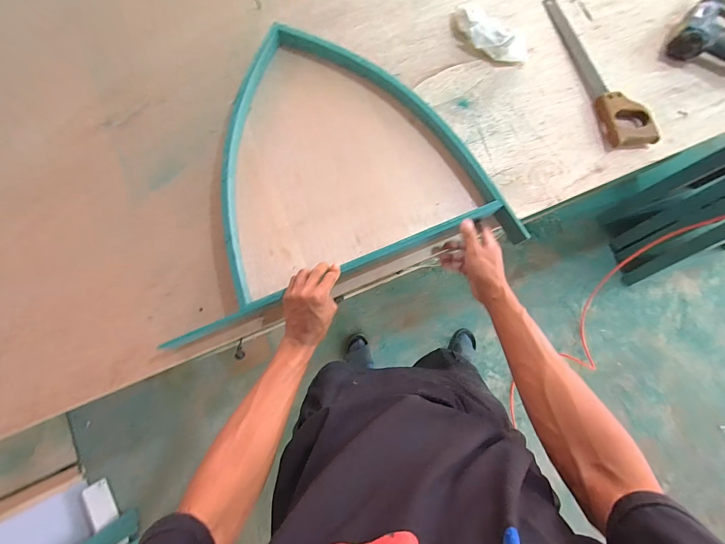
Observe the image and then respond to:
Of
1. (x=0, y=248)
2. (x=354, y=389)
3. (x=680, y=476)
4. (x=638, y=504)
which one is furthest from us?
(x=680, y=476)

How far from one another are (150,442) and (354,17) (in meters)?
1.54

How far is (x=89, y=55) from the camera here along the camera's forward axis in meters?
0.63

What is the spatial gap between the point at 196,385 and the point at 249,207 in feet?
3.27

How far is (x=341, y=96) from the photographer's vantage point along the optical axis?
0.63 metres

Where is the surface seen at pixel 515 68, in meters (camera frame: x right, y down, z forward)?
(0.322, -0.427, 0.681)

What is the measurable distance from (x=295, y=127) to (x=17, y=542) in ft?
5.19

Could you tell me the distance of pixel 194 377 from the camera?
4.156 feet

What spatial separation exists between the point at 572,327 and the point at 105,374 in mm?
1605

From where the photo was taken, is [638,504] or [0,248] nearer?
[638,504]

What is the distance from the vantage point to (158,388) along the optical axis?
1246 millimetres

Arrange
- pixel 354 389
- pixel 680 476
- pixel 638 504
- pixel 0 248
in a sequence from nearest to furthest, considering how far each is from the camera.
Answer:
pixel 638 504
pixel 354 389
pixel 0 248
pixel 680 476

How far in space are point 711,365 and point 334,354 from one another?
5.243 ft

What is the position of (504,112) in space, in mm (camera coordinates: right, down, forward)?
(293, -328, 667)

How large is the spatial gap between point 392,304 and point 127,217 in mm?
1009

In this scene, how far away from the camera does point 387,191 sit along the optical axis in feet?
2.02

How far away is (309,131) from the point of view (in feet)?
2.04

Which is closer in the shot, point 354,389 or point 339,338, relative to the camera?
point 354,389

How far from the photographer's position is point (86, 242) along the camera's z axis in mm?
585

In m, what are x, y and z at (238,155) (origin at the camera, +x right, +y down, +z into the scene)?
(-0.231, -0.216, 0.603)

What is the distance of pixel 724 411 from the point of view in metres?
1.33

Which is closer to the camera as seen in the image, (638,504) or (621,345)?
(638,504)

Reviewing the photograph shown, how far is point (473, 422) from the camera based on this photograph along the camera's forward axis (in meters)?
0.40
